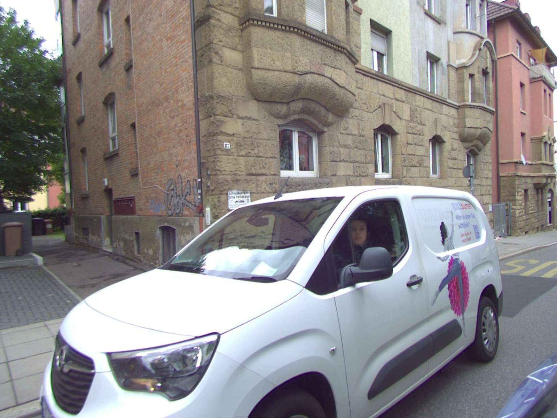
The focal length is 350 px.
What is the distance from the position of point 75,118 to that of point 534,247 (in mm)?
20279

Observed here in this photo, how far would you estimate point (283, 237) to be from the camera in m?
4.06

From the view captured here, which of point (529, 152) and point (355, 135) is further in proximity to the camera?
point (529, 152)

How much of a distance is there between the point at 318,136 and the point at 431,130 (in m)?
6.61

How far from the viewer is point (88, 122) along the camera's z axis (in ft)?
44.1

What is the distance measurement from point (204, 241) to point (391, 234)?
1.70 metres

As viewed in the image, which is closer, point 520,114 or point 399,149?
point 399,149

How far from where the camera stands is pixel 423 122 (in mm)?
13244

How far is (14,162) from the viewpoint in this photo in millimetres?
14574

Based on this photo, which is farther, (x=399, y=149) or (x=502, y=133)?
(x=502, y=133)

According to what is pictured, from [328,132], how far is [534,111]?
23.8 m

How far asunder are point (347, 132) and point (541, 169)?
22708mm

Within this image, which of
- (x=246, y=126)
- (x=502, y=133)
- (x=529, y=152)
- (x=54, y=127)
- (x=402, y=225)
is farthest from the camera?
(x=529, y=152)

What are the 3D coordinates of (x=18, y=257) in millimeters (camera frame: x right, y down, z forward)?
(-6888, 1230, 8824)

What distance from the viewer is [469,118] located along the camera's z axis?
15643mm

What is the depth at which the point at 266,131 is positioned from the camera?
25.5 feet

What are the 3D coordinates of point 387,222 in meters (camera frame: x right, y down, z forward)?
(0.97, 0.11, 3.13)

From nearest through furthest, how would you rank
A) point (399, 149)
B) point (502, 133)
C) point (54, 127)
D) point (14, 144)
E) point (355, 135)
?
1. point (355, 135)
2. point (399, 149)
3. point (14, 144)
4. point (54, 127)
5. point (502, 133)

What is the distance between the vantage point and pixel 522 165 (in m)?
23.4

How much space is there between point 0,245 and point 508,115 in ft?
88.4

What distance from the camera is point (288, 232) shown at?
401cm

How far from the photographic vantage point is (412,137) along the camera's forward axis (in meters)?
12.6

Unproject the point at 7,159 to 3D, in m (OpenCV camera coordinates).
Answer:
(-13.21, -2.35, 16.18)
